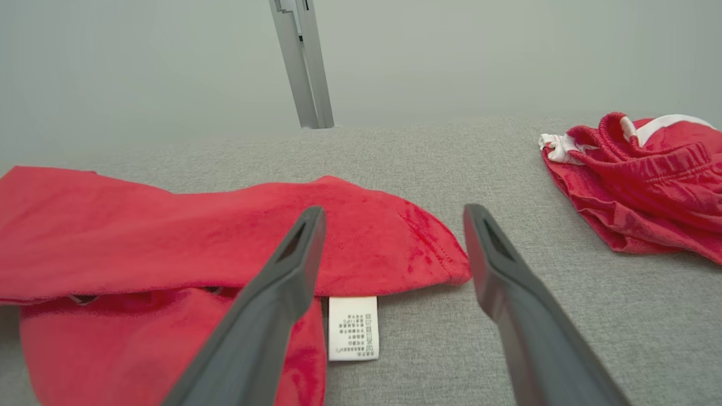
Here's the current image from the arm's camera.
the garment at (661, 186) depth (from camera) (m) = 0.21
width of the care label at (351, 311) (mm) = 26
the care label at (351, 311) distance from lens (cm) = 19
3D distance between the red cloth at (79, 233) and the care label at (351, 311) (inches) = 7
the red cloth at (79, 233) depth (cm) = 21
